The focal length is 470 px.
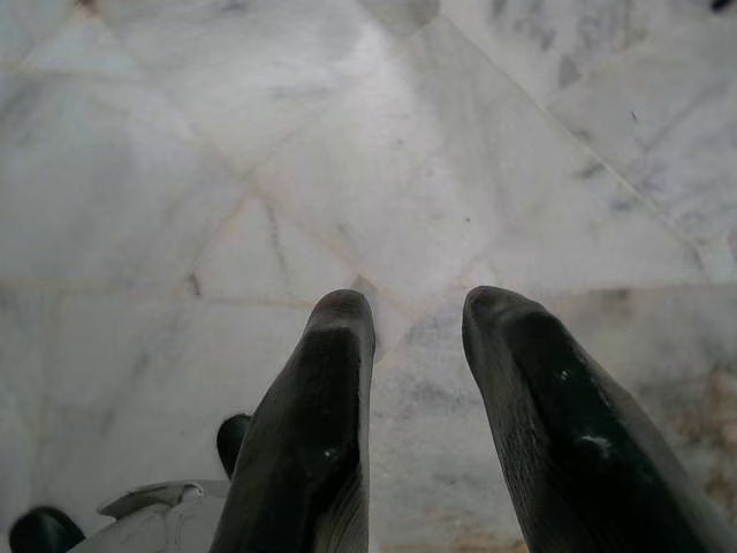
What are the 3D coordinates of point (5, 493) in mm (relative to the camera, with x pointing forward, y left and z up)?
(604, 474, -287)

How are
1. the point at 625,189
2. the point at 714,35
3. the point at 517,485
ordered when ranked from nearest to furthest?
the point at 517,485, the point at 625,189, the point at 714,35

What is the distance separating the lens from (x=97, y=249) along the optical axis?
650 millimetres

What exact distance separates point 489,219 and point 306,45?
1.268 feet

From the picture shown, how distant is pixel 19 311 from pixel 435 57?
708mm

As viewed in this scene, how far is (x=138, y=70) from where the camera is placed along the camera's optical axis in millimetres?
689

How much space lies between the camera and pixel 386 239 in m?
0.681

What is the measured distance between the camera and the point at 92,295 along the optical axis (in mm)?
641

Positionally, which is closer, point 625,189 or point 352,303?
point 352,303

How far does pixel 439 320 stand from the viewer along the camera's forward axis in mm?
671

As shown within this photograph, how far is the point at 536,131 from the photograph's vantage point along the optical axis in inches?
28.50

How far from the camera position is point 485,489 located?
0.646 m

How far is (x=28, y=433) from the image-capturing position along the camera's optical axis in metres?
0.614

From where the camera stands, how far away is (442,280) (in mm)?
679

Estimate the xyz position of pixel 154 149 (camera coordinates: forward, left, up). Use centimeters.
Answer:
(67.4, 31.4, 17.9)

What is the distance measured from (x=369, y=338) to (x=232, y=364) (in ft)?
1.967

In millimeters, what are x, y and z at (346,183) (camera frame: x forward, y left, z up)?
(689, 36, 130)

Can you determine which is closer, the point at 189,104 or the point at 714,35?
the point at 189,104

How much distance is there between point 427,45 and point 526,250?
0.356m

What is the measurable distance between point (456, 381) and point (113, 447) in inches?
18.66

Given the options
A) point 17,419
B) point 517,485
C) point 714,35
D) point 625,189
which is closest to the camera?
point 517,485

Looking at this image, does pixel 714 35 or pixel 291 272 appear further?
pixel 714 35

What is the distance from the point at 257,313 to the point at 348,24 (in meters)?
0.466
